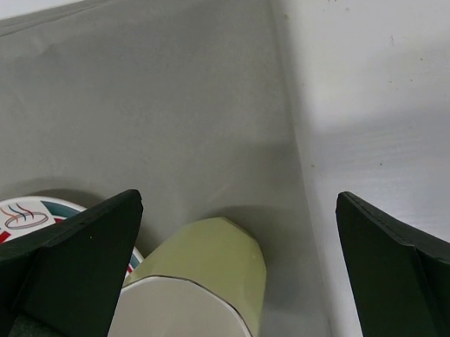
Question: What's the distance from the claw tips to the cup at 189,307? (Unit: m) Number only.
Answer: 0.060

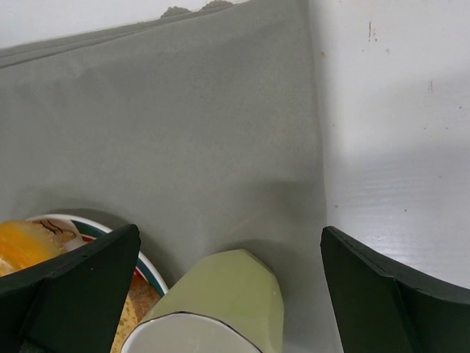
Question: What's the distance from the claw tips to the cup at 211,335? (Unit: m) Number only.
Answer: 0.051

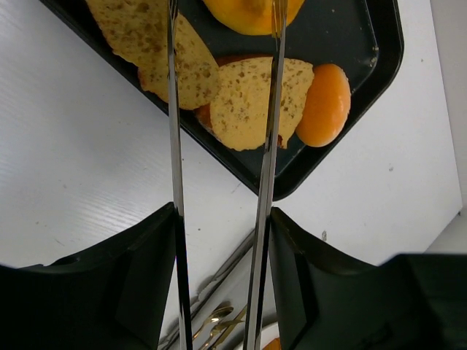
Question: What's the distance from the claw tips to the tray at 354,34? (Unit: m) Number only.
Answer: 0.271

